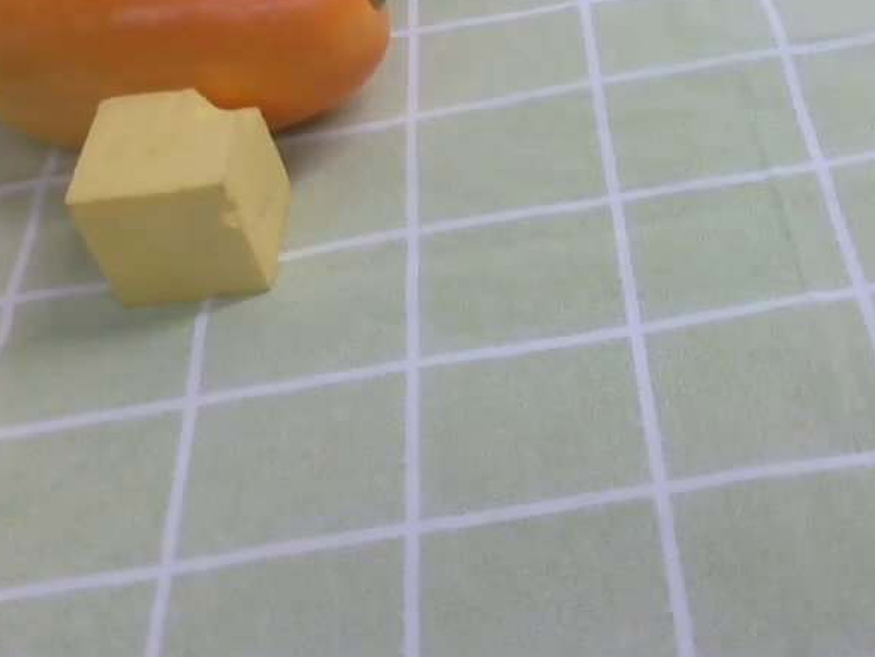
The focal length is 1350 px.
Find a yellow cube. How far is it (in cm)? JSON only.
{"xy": [180, 180], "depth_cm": 30.2}
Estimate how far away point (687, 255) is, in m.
0.310
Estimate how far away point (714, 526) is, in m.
0.261
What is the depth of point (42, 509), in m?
0.289
